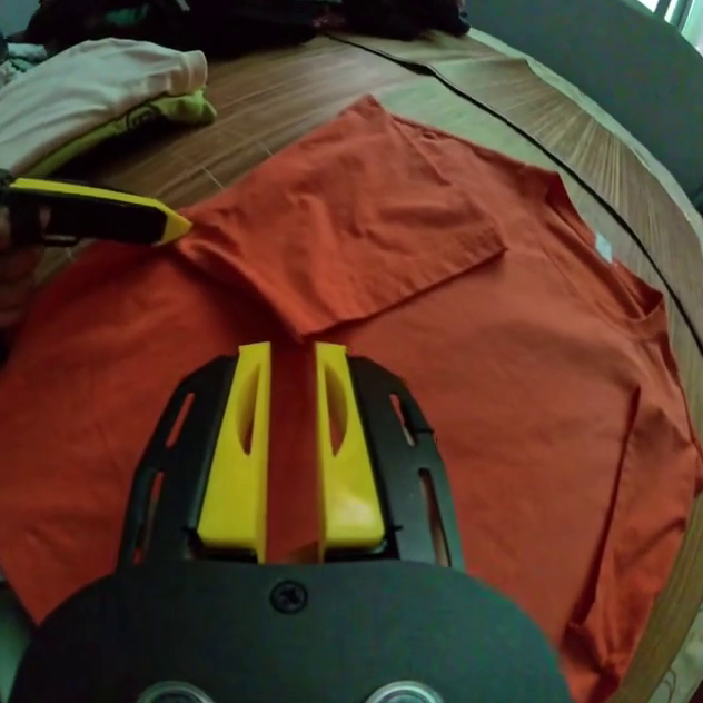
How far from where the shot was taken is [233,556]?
0.182 feet

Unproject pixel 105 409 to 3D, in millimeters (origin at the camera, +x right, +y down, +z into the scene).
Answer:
(-143, 34, 141)

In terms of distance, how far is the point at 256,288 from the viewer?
0.571 feet

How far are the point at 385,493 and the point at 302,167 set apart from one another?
24.3 centimetres

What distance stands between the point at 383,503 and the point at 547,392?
0.198 meters

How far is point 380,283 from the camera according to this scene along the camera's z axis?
208 mm

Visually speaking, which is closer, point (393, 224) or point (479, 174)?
point (393, 224)

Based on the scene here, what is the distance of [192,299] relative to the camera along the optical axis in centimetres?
17.6

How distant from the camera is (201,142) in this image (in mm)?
234

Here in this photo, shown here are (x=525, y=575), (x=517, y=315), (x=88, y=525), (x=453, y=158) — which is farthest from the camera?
(x=453, y=158)

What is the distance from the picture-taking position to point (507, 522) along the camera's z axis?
0.171 meters

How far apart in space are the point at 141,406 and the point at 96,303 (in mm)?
84

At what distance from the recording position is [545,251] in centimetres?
26.3

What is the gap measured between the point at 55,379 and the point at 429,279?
0.265 metres

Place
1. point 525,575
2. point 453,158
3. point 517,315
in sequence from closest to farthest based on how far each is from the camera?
1. point 525,575
2. point 517,315
3. point 453,158

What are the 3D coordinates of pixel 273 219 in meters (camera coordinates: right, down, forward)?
(-0.054, -0.095, 0.206)

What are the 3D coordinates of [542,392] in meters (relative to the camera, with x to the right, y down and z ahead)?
(0.141, 0.028, 0.207)

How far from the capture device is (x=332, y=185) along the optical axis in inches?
9.00

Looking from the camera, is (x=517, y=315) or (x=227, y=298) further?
(x=517, y=315)

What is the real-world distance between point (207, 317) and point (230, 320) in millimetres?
15

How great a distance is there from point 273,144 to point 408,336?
216mm

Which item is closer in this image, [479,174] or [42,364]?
[42,364]

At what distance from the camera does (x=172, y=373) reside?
0.159 m
